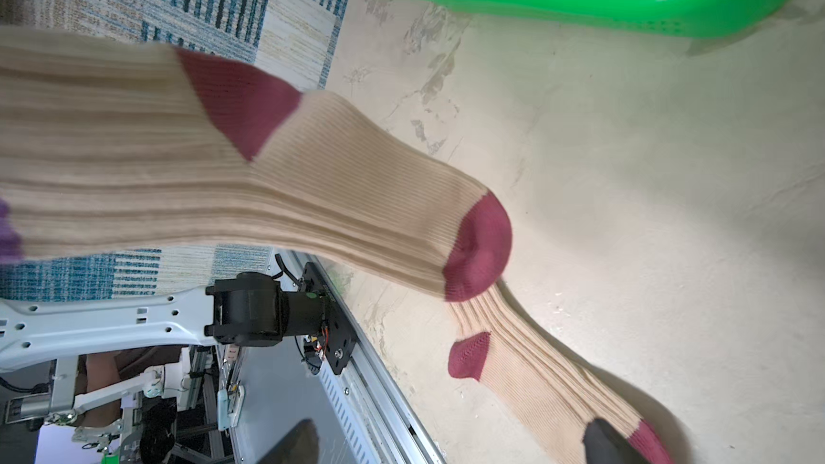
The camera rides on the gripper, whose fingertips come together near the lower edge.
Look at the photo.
In my own camera frame, to point at the green basket at (686, 5) I have to go up.
The lateral shift required before the jaws line up with the green basket at (686, 5) is 9 cm right.
The off-center distance of the sock at (553, 394) from the gripper centerline is 8 cm right.
The distance between the camera and the green basket at (686, 5) comes out to 13 cm.
